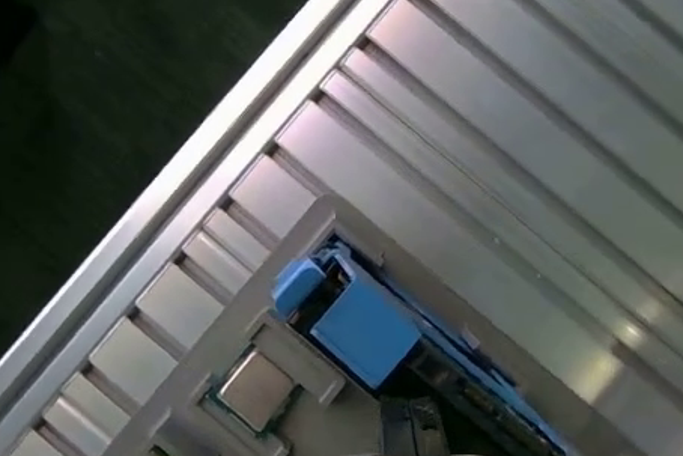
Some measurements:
Query: How much is the width of the small square chip? Reply in plain English.
Result: I'd estimate 33 mm.
Query: How far from the camera would you say the disk is? Reply in plain English.
Result: Looks like 174 mm.
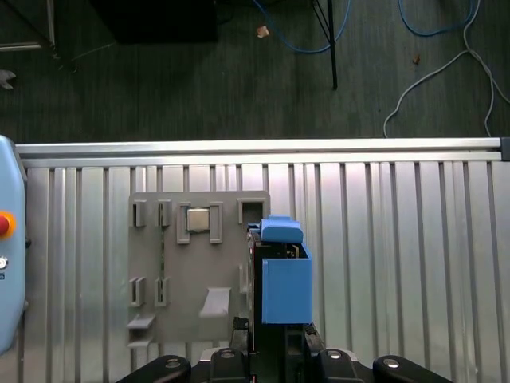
Query: How far from the camera would you say the small square chip is? Reply in plain English.
Result: Looks like 449 mm.
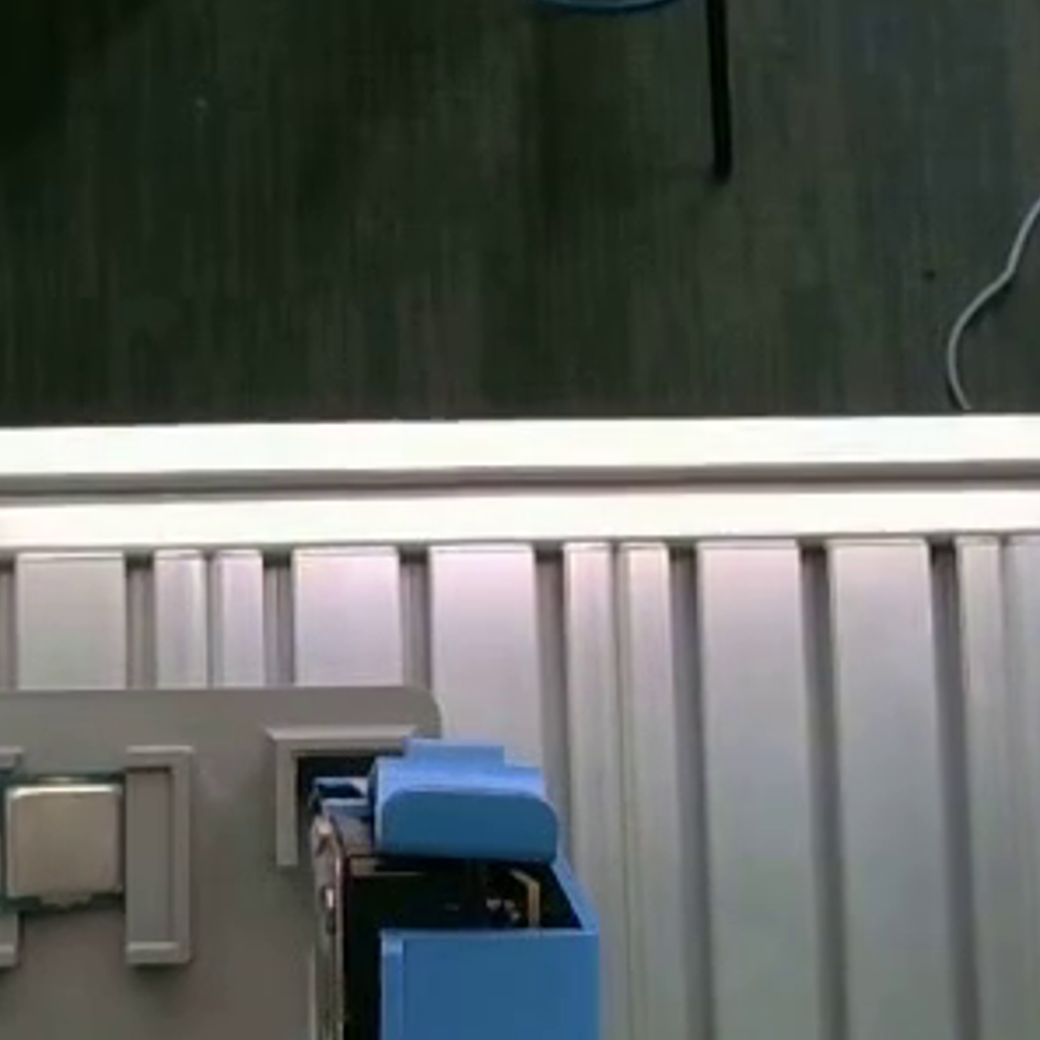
Query: How far from the camera would you say the small square chip is? Reply in plain English.
Result: Looks like 375 mm.
